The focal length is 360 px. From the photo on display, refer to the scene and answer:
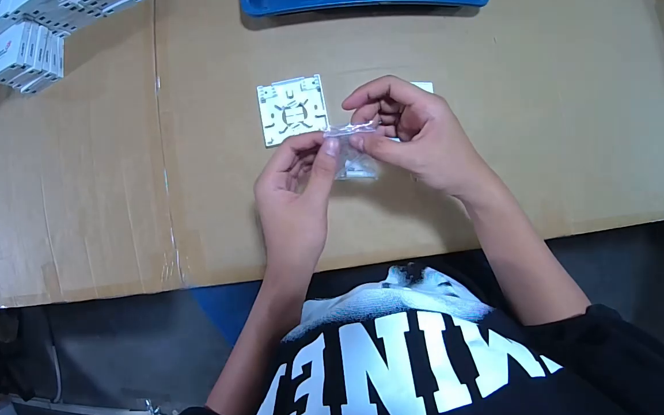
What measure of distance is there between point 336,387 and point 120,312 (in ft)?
4.505

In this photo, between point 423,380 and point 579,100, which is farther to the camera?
point 579,100

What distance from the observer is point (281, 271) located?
323 mm

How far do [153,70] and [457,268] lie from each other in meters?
0.549

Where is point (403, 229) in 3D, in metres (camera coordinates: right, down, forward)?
(0.096, 0.029, 0.472)

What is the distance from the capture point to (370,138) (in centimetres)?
31.3

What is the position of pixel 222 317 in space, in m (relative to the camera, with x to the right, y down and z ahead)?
(-0.189, 0.185, 0.565)

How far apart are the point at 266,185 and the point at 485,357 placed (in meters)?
0.242

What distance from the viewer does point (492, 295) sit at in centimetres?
41.9

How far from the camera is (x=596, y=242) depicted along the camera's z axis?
52.85 inches

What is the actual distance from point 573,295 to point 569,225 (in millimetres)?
197

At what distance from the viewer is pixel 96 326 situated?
4.073ft

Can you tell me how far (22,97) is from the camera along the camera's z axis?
0.474 m

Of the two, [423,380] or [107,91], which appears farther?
[107,91]

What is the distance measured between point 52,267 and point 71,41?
41.6 cm

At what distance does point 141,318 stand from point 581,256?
6.546 ft

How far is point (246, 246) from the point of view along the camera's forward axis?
491 mm

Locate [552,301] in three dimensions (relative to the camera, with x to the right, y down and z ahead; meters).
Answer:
(0.240, 0.095, 0.322)

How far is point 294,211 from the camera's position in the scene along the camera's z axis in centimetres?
31.7

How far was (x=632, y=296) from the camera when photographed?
3.536 feet
